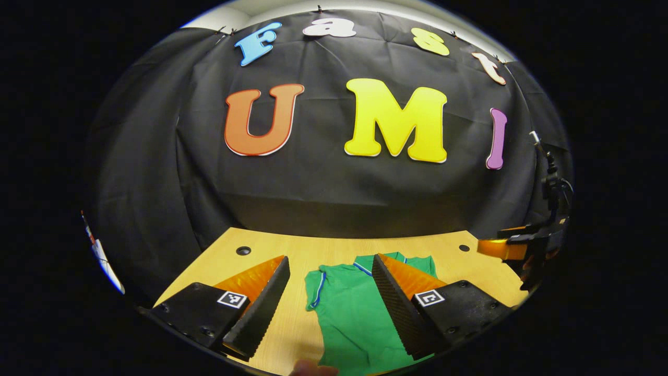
estimated depth of the spot at pixel (440, 249): 0.49m
estimated depth of the spot at pixel (308, 139): 0.48m
estimated depth of the spot at pixel (402, 285): 0.09m
estimated depth of the spot at pixel (457, 102): 0.40m
estimated depth of the spot at pixel (440, 274): 0.35m
estimated depth of the spot at pixel (459, 105): 0.41m
Euclidean distance the spot at pixel (402, 285) to the spot at pixel (459, 105): 0.69m
range to the spot at pixel (343, 95): 0.44m
